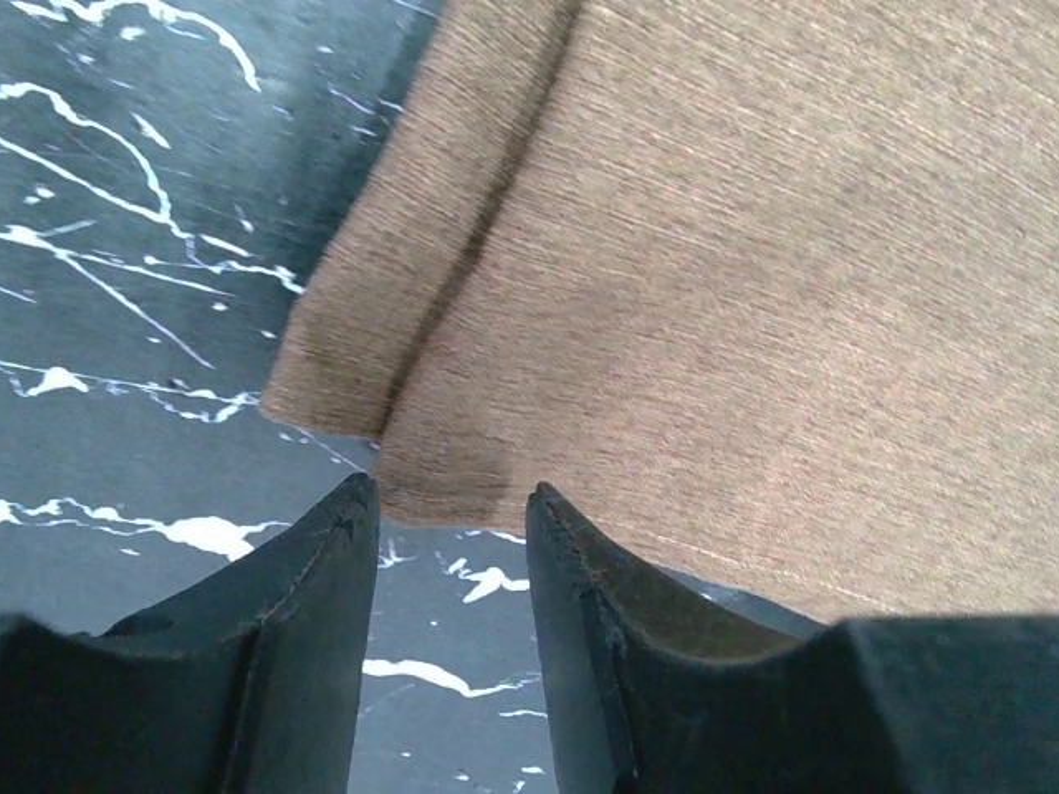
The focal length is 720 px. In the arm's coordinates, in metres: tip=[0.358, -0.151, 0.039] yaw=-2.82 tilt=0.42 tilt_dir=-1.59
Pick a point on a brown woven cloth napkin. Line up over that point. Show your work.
Brown woven cloth napkin: at (801, 330)
Where the gripper would land: (442, 461)
Gap right in the picture ≈ 0.085 m
Gap up in the picture ≈ 0.023 m
Picture right, in the arm's axes = (cos(yaw), sin(yaw)) = (cos(-2.82), sin(-2.82)) = (-0.949, -0.316)
Picture up, in the arm's axes = (-sin(yaw), cos(yaw)) = (0.316, -0.949)
Move = gap right * picture right + gap up * picture up = 0.085 * (-0.949, -0.316) + 0.023 * (0.316, -0.949) = (-0.073, -0.049) m
Goal = tip + move = (0.358, -0.151) + (-0.073, -0.049) = (0.285, -0.200) m
Distance to move = sqrt((-0.073)^2 + (-0.049)^2) = 0.088 m
Already lined up (within 0.02 m)? 0.088 >= 0.02, so no
